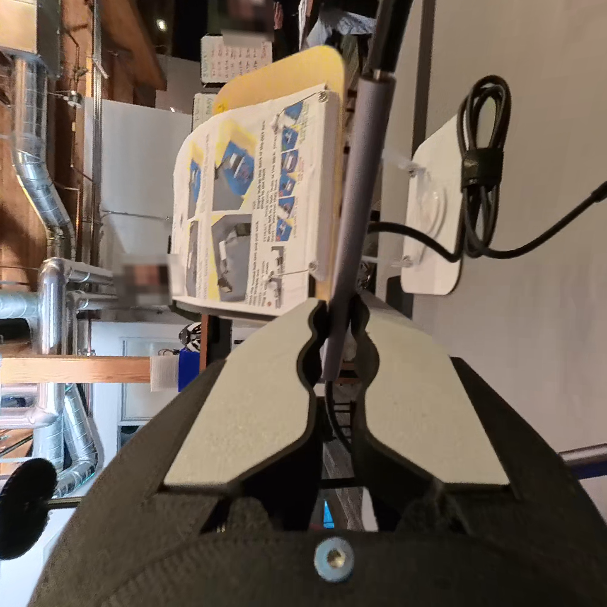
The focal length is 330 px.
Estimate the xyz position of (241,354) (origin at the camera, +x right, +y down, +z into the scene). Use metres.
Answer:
(-0.017, 0.015, 0.096)

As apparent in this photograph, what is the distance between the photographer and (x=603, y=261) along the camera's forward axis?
0.717 feet

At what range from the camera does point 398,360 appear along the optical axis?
0.09 meters

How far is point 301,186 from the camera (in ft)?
1.41

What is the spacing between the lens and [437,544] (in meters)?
0.05

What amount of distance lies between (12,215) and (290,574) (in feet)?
15.77

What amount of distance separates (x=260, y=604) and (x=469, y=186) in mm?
230

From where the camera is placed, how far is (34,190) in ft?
10.15

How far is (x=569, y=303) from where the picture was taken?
0.24 meters

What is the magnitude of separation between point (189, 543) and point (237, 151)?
51.9 centimetres

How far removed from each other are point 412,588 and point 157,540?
0.04m

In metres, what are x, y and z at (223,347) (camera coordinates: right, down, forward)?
(-0.398, 0.243, 1.763)

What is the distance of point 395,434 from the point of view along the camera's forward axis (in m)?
0.07

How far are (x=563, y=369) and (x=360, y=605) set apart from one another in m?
0.28

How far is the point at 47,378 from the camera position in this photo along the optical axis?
2.62 metres

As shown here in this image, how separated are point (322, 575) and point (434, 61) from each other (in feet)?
2.08

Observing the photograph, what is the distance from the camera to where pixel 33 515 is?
1.59 metres

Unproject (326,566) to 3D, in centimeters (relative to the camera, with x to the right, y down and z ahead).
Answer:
(0.4, 4.0, 4.7)
